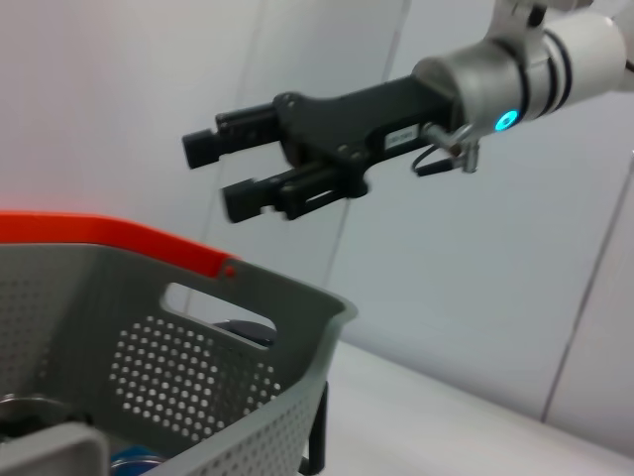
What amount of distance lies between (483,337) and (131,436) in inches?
23.08

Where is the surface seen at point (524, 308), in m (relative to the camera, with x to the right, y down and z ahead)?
(0.319, 0.101, 0.906)

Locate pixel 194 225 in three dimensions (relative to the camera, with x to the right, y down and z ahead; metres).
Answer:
(-0.130, -0.018, 0.680)

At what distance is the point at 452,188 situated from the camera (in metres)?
0.945

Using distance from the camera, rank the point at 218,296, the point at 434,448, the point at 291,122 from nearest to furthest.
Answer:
the point at 291,122, the point at 218,296, the point at 434,448

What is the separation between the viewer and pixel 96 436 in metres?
0.188

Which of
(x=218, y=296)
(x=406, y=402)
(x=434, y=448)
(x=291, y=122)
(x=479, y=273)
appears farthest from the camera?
(x=479, y=273)

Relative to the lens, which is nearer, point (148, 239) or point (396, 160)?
point (148, 239)

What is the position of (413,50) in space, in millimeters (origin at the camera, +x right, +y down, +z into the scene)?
(163, -303, 962)

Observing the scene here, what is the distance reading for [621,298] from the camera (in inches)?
33.59

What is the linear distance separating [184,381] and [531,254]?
1.947 feet

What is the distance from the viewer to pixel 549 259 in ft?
2.924

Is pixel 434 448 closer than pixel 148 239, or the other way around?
pixel 148 239

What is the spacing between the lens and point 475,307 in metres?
0.935

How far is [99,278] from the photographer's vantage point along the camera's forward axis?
51.7 cm

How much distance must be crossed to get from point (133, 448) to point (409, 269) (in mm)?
572

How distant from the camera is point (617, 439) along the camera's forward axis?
857mm

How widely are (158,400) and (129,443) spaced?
0.047m

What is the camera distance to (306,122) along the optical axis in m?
0.383

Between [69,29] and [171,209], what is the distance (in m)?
0.220

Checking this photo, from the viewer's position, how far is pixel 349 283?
1016 millimetres

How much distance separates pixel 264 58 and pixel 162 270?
31.7cm
